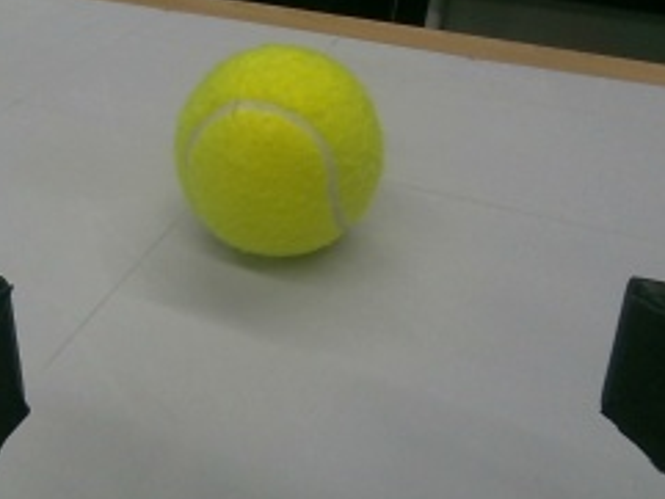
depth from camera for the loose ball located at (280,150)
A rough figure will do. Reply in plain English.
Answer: 17 centimetres from the camera.
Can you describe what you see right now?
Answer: I see a fuzzy yellow-green tennis ball with a pale curved seam on a light grey surface, with dark gripper fingertips at the left and right edges of the view.
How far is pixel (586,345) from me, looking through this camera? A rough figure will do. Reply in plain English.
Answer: I'd estimate 19 centimetres.
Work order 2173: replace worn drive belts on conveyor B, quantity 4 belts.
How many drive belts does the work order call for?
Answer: The work order calls for 4 belts.
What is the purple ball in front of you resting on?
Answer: The ball is actually yellow-green rather than purple, and it's resting on a pale, flat surface.
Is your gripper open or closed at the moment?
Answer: My gripper is open, with its two fingers wide apart.
